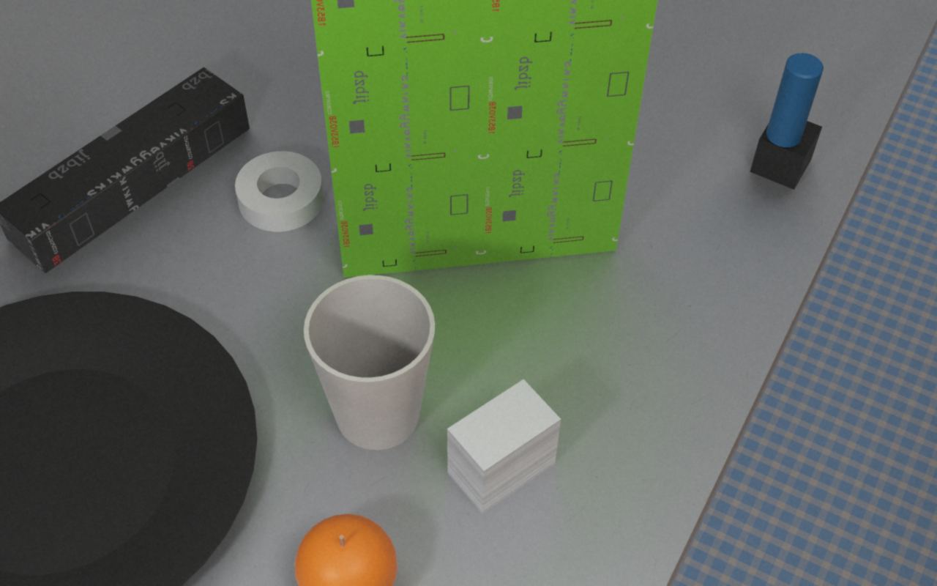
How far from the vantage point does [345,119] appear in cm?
76.4

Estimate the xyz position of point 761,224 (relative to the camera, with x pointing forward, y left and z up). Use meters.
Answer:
(0.925, -0.221, 0.052)

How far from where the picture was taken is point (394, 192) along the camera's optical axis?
82.4 centimetres

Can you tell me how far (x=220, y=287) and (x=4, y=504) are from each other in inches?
8.27

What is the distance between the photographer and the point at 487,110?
2.543 feet

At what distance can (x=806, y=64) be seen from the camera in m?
0.872

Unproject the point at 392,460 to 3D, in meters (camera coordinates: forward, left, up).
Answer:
(0.801, 0.050, -0.109)

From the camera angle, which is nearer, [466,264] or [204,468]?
[204,468]

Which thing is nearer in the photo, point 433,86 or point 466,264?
point 433,86

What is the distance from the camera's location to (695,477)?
0.795m

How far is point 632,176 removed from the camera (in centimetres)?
95.3

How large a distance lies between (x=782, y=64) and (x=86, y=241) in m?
0.581

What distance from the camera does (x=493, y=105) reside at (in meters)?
0.772

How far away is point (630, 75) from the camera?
767 mm

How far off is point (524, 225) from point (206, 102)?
0.271 meters

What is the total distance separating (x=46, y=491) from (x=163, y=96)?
12.84 inches

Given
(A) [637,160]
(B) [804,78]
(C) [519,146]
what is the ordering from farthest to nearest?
(A) [637,160], (B) [804,78], (C) [519,146]

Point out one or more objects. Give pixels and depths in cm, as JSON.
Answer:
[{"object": "cylinder", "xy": [794, 99], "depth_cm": 88.3}]
